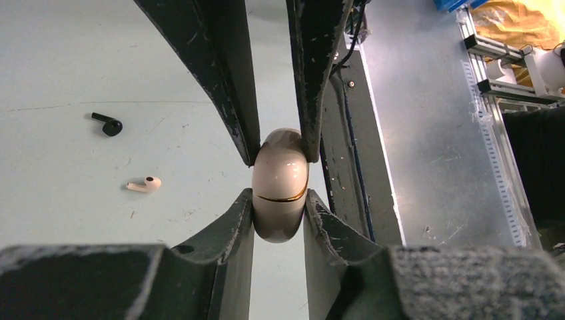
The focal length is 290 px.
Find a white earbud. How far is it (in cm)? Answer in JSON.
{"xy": [152, 181], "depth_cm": 28.4}
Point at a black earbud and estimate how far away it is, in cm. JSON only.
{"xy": [112, 127], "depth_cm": 28.5}
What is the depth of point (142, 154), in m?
0.299
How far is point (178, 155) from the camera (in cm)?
31.7
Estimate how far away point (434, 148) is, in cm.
54.5
